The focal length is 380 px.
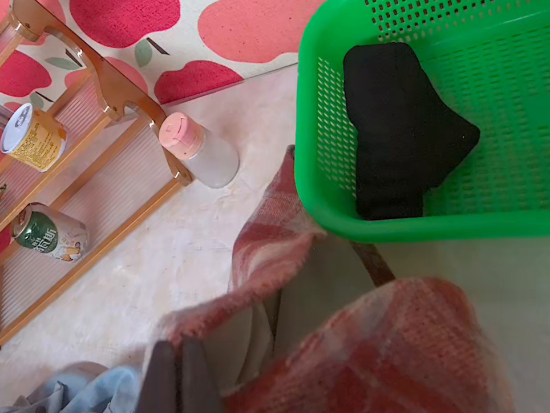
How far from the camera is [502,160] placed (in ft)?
1.33

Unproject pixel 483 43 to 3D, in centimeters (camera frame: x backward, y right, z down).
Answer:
(-44.8, 20.6, -16.1)

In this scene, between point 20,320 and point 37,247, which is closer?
point 37,247

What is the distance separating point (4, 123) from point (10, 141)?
421 millimetres

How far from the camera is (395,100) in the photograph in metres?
0.40

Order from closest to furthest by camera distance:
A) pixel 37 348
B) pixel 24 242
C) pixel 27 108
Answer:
pixel 27 108 < pixel 24 242 < pixel 37 348

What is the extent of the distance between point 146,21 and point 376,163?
0.37 metres

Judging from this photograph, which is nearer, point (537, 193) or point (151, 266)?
point (537, 193)

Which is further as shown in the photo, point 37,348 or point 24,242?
point 37,348

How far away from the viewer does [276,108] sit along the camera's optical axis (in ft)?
1.80

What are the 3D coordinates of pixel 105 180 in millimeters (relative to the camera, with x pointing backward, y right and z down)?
(-652, -308, -41)

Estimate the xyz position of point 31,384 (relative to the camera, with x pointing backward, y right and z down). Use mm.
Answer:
(-573, -386, 267)

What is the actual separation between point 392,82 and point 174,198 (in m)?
0.33

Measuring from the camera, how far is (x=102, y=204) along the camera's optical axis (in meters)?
0.63

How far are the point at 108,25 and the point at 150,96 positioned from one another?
165 mm

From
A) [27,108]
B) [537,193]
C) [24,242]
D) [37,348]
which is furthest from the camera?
[37,348]

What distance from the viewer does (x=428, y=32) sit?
0.46 m

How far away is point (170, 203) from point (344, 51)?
30.9 centimetres

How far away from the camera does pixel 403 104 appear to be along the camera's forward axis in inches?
15.46

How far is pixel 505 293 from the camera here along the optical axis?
1.242ft

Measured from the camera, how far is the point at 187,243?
1.745 feet

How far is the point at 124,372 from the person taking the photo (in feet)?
1.52

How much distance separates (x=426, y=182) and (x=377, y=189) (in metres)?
0.04
